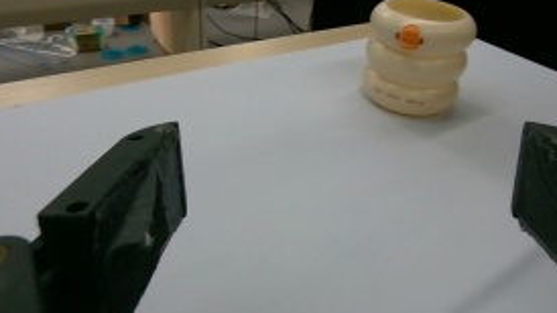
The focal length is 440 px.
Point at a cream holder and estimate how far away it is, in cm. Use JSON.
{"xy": [421, 55], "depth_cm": 41.7}
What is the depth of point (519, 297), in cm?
27.0
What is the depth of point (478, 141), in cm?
42.1
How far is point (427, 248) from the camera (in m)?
0.298
